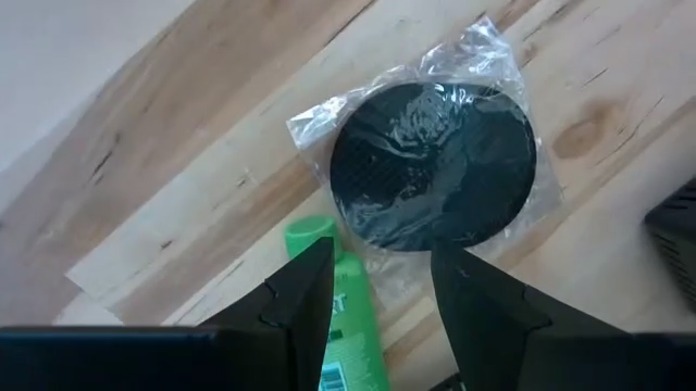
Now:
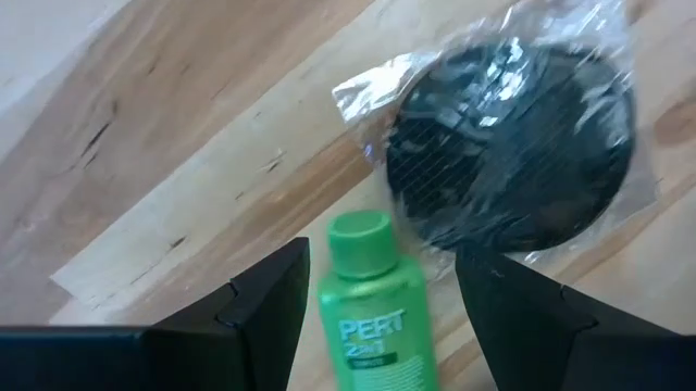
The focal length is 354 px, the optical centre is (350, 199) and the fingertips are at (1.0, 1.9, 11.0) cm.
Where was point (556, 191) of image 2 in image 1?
[475, 198]
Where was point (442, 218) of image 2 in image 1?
[377, 222]
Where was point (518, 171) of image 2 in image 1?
[442, 183]
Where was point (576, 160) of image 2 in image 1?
[491, 173]
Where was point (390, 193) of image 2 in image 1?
[336, 202]
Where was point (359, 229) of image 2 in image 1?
[307, 231]
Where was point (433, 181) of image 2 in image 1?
[369, 192]
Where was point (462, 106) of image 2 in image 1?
[389, 133]
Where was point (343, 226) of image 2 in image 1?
[295, 228]
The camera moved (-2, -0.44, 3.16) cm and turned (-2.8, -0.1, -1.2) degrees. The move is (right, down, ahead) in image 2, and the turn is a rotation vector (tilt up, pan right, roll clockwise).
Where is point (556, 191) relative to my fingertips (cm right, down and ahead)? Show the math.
Same point in image 1: (475, 198)
Lens distortion: small
With the camera's turn undone = (475, 198) rotated by (2.8, 0.1, 1.2) degrees = (476, 183)
Parallax in x = 476 − 556 = -80 px
Pixels from centre = 476 − 350 = 126 px
Depth = (focal length × move right − pixels from centre × move ahead) / parallax = (354 × (-2) − 126 × 3.16) / (-80) = (-708 − 398.16) / (-80) = -1106.16 / (-80) = 13.8 cm
Right of the camera = (x − centre x) × depth / focal length = (556 − 350) × 13.8 / 354 = 8.0 cm
Down from the camera = (y − centre y) × depth / focal length = (191 − 199) × 13.8 / 354 = -0.3 cm
Offset = (right, down, depth) − fingertips = (8.0, -0.3, 13.8) − (1.0, 1.9, 11.0) = (7.0, -2.2, 2.8) cm
Between the fingers? no
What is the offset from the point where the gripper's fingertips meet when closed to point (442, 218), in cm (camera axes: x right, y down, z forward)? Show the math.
Same point in image 1: (377, 222)
Lens distortion: small
With the camera's turn undone = (377, 222) rotated by (2.8, 0.1, 1.2) degrees = (377, 205)
Parallax in x = 377 − 442 = -65 px
Pixels from centre = 377 − 350 = 27 px
Depth = (focal length × move right − pixels from centre × move ahead) / parallax = (354 × (-2) − 27 × 3.16) / (-65) = (-708 − 85.32) / (-65) = -793.32 / (-65) = 12.2 cm
Right of the camera = (x − centre x) × depth / focal length = (442 − 350) × 12.2 / 354 = 3.2 cm
Down from the camera = (y − centre y) × depth / focal length = (218 − 199) × 12.2 / 354 = 0.7 cm
Offset = (right, down, depth) − fingertips = (3.2, 0.7, 12.2) − (1.0, 1.9, 11.0) = (2.2, -1.2, 1.2) cm
Between the fingers? no
